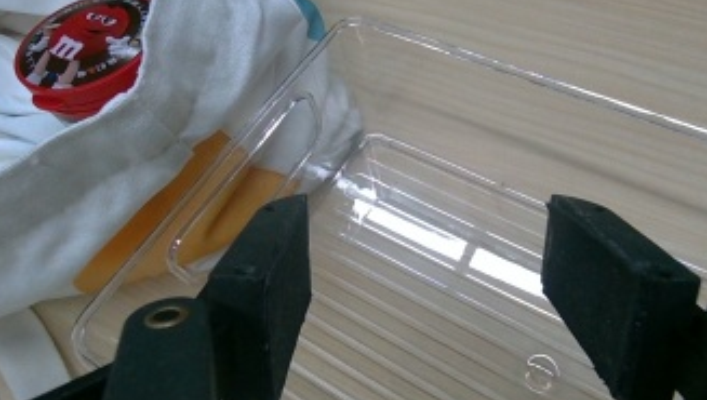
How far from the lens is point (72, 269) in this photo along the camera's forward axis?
167 mm

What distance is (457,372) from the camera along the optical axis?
0.625ft

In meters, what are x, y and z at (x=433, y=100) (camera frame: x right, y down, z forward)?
(0.046, -0.057, 0.265)

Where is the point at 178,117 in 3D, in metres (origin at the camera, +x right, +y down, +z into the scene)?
(-0.054, -0.026, 0.151)

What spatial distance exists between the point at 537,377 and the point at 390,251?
0.08 m

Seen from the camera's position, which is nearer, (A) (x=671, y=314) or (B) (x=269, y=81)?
(A) (x=671, y=314)

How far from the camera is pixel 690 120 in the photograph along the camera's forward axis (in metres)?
0.23

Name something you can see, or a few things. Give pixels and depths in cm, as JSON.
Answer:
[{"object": "tray", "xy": [621, 156], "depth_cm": 22.9}]

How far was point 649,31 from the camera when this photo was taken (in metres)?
0.27

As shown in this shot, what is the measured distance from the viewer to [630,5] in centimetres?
28.1

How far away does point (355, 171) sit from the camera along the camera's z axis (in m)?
0.25

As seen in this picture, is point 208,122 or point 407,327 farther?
point 407,327

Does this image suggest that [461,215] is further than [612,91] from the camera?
No

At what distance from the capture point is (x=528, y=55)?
0.894 feet

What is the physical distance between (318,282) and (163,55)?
118mm

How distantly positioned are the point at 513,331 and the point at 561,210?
119 mm

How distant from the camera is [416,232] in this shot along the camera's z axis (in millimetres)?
225

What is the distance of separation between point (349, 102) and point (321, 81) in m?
0.03
